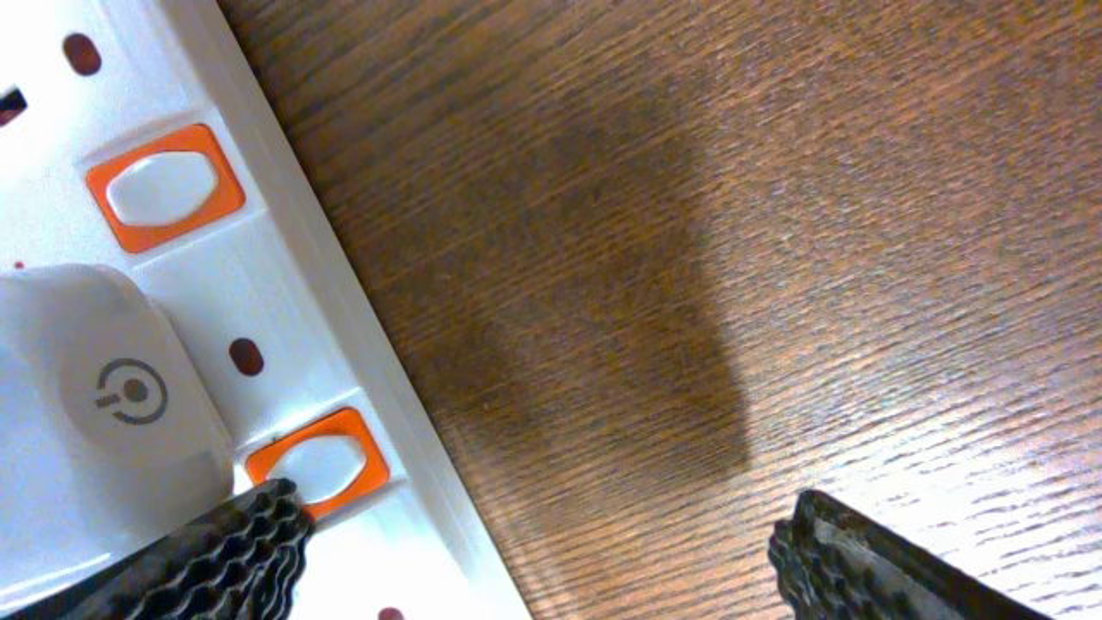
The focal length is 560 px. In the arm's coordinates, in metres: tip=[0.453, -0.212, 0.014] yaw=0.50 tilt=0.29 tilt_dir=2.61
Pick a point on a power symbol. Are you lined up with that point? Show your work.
Power symbol: at (135, 391)
Going straight down, the gripper lands at: (561, 459)
Offset right in the picture ~ -0.052 m
Offset up in the picture ~ 0.026 m
Picture right, in the arm's axes = (cos(yaw), sin(yaw)) = (cos(0.50), sin(0.50)) = (0.878, 0.479)
Picture up, in the arm's axes = (-sin(yaw), cos(yaw)) = (-0.479, 0.878)
Move = offset right * picture right + offset up * picture up = -0.052 * (0.878, 0.479) + 0.026 * (-0.479, 0.878) = (-0.058, -0.002) m
New position = tip + move = (0.453, -0.212) + (-0.058, -0.002) = (0.395, -0.214) m
Distance to move = sqrt((-0.058)**2 + (-0.002)**2) = 0.058 m
Lined up (within 0.02 m)? 0.058 >= 0.02, so no
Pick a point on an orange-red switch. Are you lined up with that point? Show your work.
Orange-red switch: at (315, 465)
Going straight down, the gripper lands at: (561, 459)
Offset right in the picture ~ -0.040 m
Offset up in the picture ~ 0.006 m
Picture right, in the arm's axes = (cos(yaw), sin(yaw)) = (cos(0.50), sin(0.50)) = (0.878, 0.479)
Picture up, in the arm's axes = (-sin(yaw), cos(yaw)) = (-0.479, 0.878)
Move = offset right * picture right + offset up * picture up = -0.040 * (0.878, 0.479) + 0.006 * (-0.479, 0.878) = (-0.038, -0.014) m
New position = tip + move = (0.453, -0.212) + (-0.038, -0.014) = (0.415, -0.226) m
Distance to move = sqrt((-0.038)**2 + (-0.014)**2) = 0.040 m
Lined up (within 0.02 m)? 0.040 >= 0.02, so no
